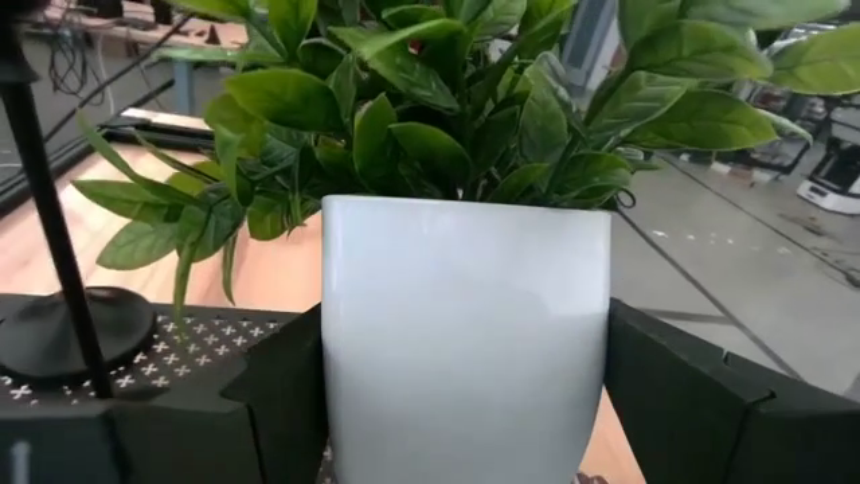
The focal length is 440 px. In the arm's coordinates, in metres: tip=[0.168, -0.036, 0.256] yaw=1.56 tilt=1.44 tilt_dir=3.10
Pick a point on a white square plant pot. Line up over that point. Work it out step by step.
White square plant pot: at (466, 330)
Where the gripper would land: (473, 322)
Error right in the image ≈ -0.008 m
Error up in the image ≈ -0.026 m
Image right, in the arm's axes = (cos(yaw), sin(yaw)) = (cos(1.56), sin(1.56)) = (0.011, 1.000)
Image up, in the arm's axes = (-sin(yaw), cos(yaw)) = (-1.000, 0.011)
Move = error right × image right + error up × image up = -0.008 × (0.011, 1.000) + (-0.026) × (-1.000, 0.011) = (0.026, -0.008) m
Target = tip + move = (0.168, -0.036) + (0.026, -0.008) = (0.194, -0.044) m
Length of the move = √(0.026² + (-0.008)²) = 0.027 m
Lined up to begin with (within 0.02 m)? 0.027 ≥ 0.02, so no
